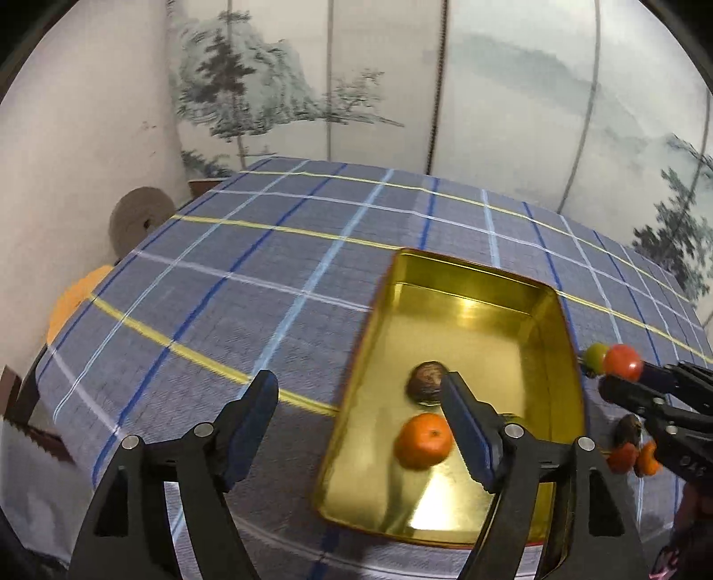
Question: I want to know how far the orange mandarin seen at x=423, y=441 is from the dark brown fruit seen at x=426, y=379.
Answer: 50 mm

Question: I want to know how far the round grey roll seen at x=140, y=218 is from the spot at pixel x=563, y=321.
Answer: 1719 mm

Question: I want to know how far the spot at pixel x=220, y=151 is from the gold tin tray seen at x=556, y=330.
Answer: 1581 mm

